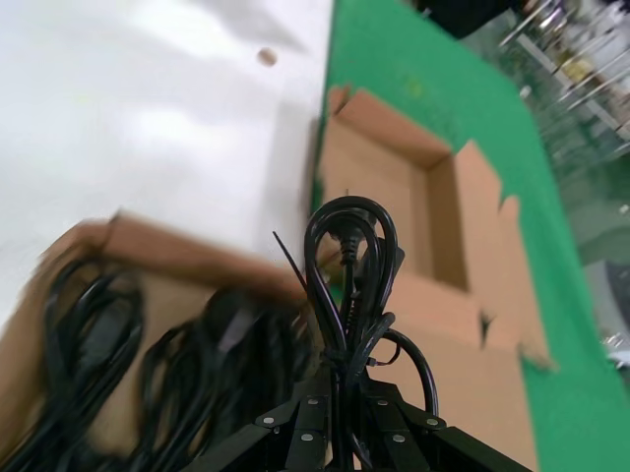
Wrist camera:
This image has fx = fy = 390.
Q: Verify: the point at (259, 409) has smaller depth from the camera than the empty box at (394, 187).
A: Yes.
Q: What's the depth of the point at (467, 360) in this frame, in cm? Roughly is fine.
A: About 39 centimeters.
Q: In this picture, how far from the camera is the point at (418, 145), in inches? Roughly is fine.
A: About 22 inches.
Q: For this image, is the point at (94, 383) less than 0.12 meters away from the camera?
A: No.
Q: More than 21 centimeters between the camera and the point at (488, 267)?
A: Yes.
